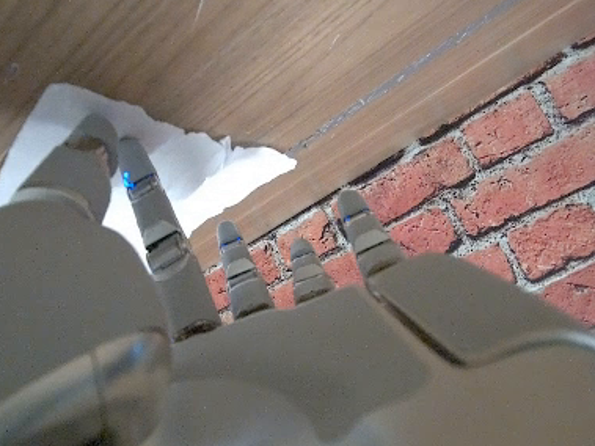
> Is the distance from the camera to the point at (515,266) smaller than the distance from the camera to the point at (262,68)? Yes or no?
No.
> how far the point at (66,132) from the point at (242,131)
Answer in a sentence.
The distance of the point at (66,132) from the point at (242,131) is about 10.7 cm.
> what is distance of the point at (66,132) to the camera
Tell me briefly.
The point at (66,132) is at a depth of 12.1 cm.
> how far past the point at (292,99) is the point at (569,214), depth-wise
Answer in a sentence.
The point at (569,214) sits deeper in the scene than the point at (292,99), by 30.1 cm.
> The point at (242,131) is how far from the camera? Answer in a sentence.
The z-distance from the camera to the point at (242,131) is 21.0 cm.
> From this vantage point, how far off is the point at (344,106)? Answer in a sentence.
The distance between the lens and the point at (344,106) is 27.0 cm.
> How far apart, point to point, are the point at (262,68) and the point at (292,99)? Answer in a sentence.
The vector from the point at (262,68) to the point at (292,99) has a length of 4.9 cm.
